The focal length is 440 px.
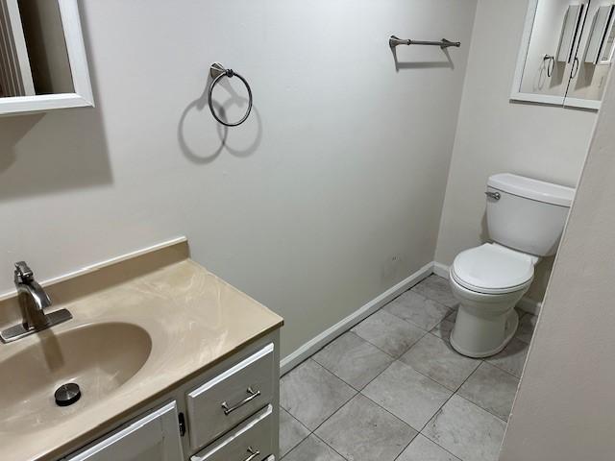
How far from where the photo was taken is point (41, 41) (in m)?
0.97

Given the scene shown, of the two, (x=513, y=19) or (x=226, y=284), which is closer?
(x=226, y=284)

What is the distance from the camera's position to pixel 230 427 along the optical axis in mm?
1199

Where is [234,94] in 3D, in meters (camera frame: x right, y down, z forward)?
(-0.24, -0.44, 1.43)

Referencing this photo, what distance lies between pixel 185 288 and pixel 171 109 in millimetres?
532

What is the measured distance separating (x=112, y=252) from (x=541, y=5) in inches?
88.2

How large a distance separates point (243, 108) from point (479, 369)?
5.57 ft

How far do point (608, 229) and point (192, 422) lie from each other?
96cm

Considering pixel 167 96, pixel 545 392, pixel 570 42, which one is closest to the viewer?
pixel 545 392

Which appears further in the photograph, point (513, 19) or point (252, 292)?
point (513, 19)

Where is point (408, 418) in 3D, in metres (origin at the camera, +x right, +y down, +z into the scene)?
(0.44, 0.81, 1.90)

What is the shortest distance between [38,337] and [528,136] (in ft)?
7.75

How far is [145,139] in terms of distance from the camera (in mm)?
1264

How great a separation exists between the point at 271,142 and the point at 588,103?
1.58 m

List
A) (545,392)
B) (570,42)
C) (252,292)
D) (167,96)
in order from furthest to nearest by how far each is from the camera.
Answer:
(570,42) > (252,292) > (167,96) > (545,392)

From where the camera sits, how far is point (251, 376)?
117 centimetres

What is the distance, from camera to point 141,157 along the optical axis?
1274 mm

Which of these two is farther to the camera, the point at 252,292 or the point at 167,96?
the point at 252,292

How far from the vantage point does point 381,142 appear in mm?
2145

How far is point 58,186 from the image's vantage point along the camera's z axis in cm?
114

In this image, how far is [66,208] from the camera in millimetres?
1176

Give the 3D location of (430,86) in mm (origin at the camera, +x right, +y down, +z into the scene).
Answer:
(640, -750, 2295)

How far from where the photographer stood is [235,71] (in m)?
1.41
